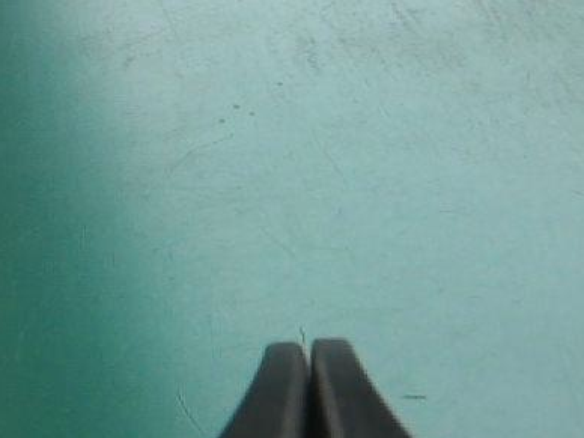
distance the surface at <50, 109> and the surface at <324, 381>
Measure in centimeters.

34.2 centimeters

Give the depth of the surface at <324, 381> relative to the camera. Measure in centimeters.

10.0 centimeters

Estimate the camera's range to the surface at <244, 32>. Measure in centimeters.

44.3 centimeters

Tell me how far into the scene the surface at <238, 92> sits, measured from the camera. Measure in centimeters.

40.7 centimeters

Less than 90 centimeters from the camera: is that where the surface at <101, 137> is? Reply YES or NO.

YES

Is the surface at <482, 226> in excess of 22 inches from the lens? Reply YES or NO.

NO

